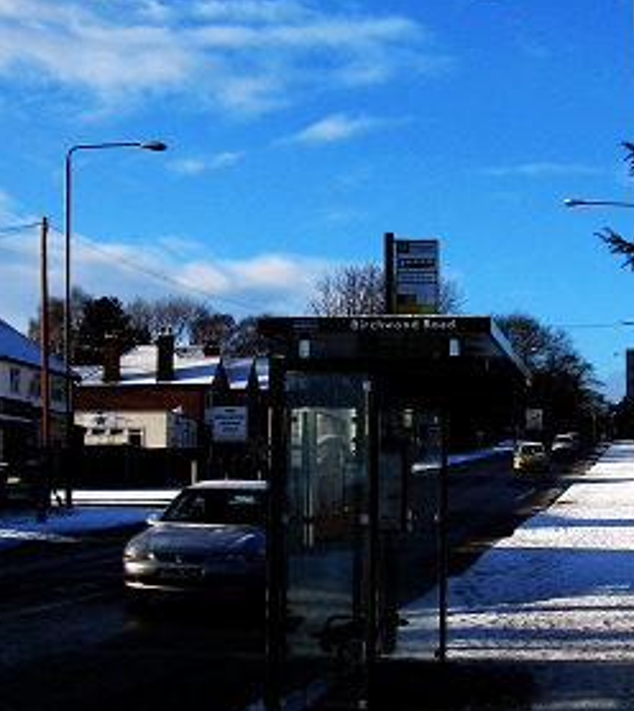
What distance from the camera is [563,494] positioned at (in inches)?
1754

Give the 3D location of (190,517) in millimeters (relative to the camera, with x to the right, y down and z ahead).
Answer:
(-1388, 1793, 16433)

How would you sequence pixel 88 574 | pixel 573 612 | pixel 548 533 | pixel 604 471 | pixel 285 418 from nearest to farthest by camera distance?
pixel 285 418 < pixel 573 612 < pixel 88 574 < pixel 548 533 < pixel 604 471

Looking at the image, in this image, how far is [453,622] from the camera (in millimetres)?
13889

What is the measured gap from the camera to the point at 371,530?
8.87 meters

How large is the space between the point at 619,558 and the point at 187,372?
59466 mm

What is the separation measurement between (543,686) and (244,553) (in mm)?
5534

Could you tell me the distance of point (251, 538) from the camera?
15388mm

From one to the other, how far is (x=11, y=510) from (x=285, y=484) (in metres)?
31.5

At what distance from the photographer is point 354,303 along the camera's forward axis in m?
66.8

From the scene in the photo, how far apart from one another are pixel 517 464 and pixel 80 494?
2380cm

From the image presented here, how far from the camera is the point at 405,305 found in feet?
58.1

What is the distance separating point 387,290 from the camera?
19658 millimetres

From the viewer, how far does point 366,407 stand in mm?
8936

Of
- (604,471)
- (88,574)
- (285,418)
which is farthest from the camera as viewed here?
(604,471)

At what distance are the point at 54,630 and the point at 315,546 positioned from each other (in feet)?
19.5

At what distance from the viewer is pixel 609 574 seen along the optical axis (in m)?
18.7

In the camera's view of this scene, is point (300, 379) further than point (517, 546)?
No

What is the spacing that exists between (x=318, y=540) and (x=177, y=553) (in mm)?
6497

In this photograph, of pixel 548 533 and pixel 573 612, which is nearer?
pixel 573 612

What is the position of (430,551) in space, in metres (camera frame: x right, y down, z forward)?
(1.90, 3.25, 24.35)

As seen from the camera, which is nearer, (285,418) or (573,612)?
(285,418)

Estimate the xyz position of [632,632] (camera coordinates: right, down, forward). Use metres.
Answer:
(2.84, 2.50, 13.07)
